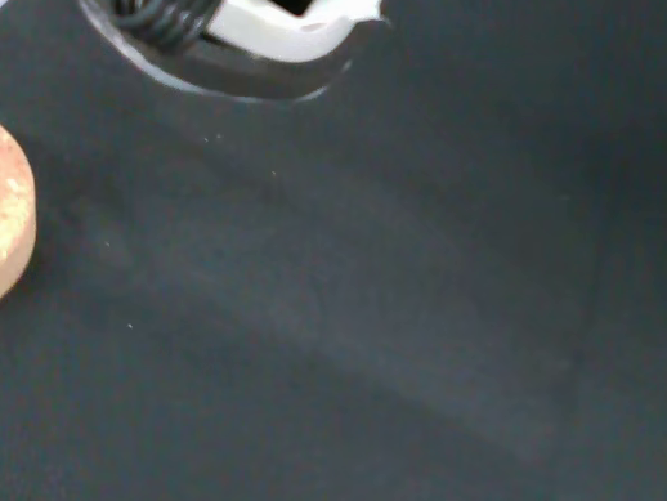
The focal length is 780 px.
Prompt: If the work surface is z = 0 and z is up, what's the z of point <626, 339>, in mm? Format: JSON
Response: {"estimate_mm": 0}

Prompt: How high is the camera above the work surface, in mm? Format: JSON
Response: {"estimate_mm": 303}

